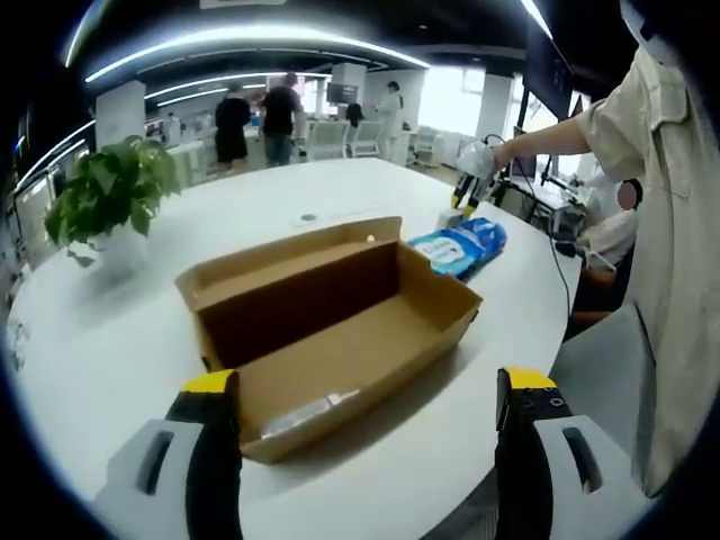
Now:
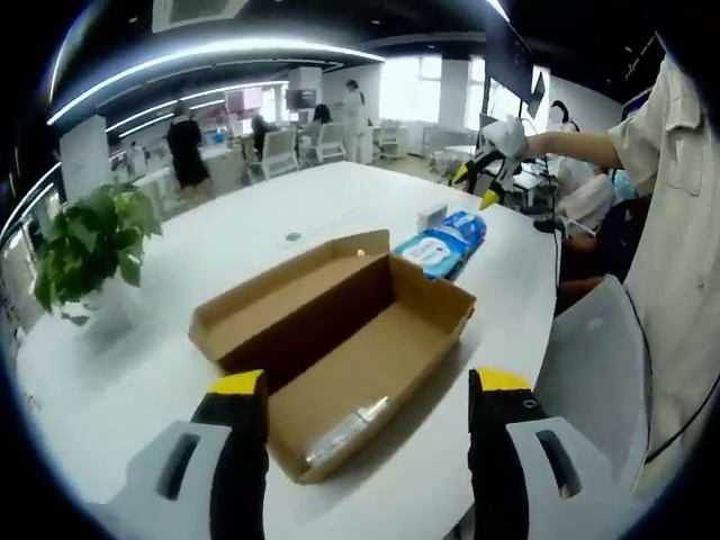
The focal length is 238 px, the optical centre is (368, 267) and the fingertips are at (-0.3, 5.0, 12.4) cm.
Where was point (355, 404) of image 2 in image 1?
[330, 389]
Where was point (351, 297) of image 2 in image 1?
[351, 278]
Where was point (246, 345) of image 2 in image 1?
[231, 302]
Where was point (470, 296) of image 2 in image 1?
[476, 296]
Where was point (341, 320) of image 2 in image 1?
[337, 300]
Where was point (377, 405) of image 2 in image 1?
[350, 394]
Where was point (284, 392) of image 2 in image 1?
[261, 361]
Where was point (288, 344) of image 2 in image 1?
[276, 313]
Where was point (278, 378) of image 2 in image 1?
[259, 348]
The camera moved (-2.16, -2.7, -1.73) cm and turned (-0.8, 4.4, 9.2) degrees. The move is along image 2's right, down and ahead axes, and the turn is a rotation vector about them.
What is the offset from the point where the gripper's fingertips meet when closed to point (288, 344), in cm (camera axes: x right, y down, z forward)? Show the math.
In image 1: (276, 313)
Lens distortion: small
Without the rotation = (276, 313) rotated by (0.8, -4.4, -9.2) degrees = (263, 327)
Parallax in x = 263 - 288 = -25 px
Pixels from centre = 263 - 368 = -105 px
Depth = (focal length * move right - pixels from centre * move ahead) / parallax = (238 * (-2.16) - (-105) * (-1.73)) / (-25) = (-514.08 - 181.65) / (-25) = -695.73 / (-25) = 27.8 cm
Right of the camera: about -10.2 cm
Down from the camera: about 9.7 cm
From the fingertips = (right, down, depth) - fingertips = (-10.2, 9.7, 27.8) - (-0.3, 5.0, 12.4) = (-9.9, 4.7, 15.4) cm
Between the fingers? no
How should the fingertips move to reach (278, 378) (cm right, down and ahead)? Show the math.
In image 1: (259, 348)
Lens distortion: significant, but it mostly cancels in the depth
Without the rotation = (259, 348) rotated by (0.8, -4.4, -9.2) degrees = (252, 366)
Parallax in x = 252 - 278 = -26 px
Pixels from centre = 252 - 368 = -116 px
Depth = (focal length * move right - pixels from centre * move ahead) / parallax = (238 * (-2.16) - (-116) * (-1.73)) / (-26) = (-514.08 - 200.68) / (-26) = -714.76 / (-26) = 27.5 cm
Right of the camera: about -12.0 cm
Down from the camera: about 14.7 cm
From the fingertips = (right, down, depth) - fingertips = (-12.0, 14.7, 27.5) - (-0.3, 5.0, 12.4) = (-11.7, 9.7, 15.1) cm
Between the fingers? no
